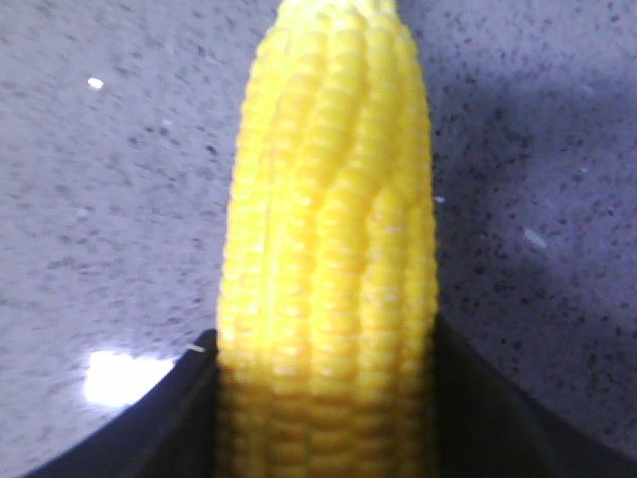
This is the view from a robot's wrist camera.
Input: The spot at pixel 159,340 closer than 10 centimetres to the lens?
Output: No
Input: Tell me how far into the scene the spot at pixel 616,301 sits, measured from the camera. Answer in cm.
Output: Depth: 15.5 centimetres.
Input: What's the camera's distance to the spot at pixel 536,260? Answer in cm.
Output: Somewhere near 15.8 centimetres.
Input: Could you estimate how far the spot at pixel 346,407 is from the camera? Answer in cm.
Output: Roughly 9.1 centimetres from the viewpoint.
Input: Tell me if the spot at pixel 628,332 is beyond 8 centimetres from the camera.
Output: Yes
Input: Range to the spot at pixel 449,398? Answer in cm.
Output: It's roughly 9.6 centimetres from the lens.
